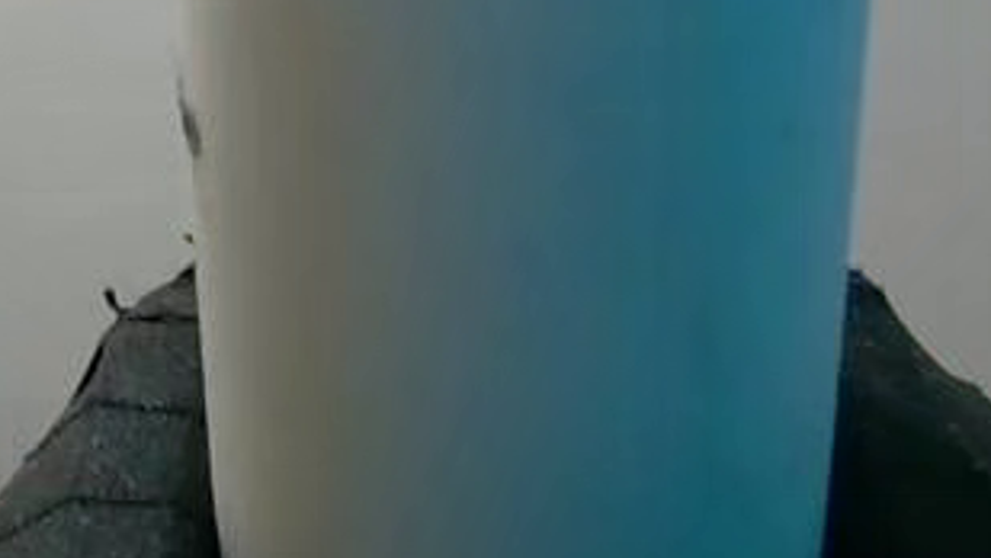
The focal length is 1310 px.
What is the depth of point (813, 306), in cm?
6.1
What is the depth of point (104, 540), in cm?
6.4
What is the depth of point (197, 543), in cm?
6.5
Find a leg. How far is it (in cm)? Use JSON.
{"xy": [533, 110], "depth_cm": 5.5}
